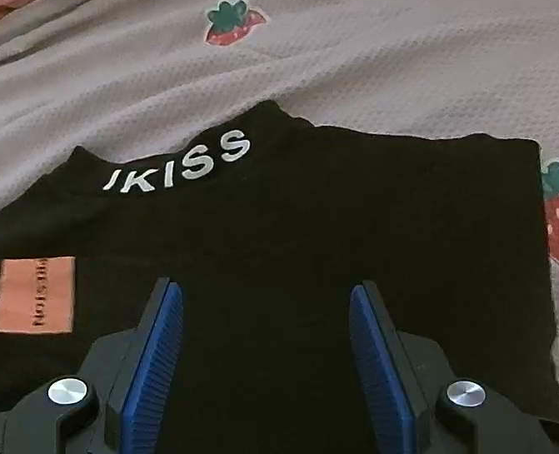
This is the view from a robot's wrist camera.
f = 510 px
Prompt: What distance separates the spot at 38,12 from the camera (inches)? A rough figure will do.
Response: 19

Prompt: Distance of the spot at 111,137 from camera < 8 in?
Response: No

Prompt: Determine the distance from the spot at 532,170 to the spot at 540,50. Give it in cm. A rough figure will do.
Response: 10

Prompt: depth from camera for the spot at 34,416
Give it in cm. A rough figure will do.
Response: 7

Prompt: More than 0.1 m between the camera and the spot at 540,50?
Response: Yes

